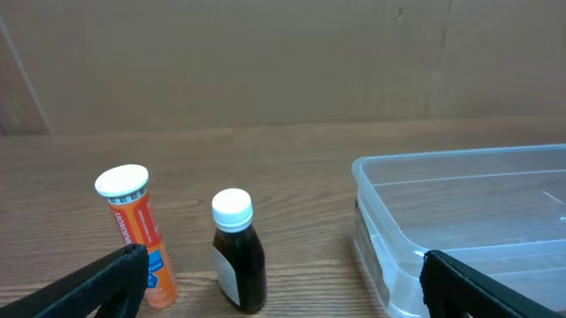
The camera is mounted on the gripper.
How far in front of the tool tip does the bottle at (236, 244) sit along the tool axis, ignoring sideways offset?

9.7 centimeters

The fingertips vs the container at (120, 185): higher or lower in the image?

lower

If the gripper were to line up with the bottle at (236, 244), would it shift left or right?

left

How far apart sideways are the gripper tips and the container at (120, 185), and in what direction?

11.1 centimeters left

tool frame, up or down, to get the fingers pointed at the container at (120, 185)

down

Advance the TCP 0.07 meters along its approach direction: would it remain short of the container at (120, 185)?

yes

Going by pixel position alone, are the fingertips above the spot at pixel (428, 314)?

yes

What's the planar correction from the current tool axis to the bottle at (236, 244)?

3.6 centimeters left; 8.1 centimeters down

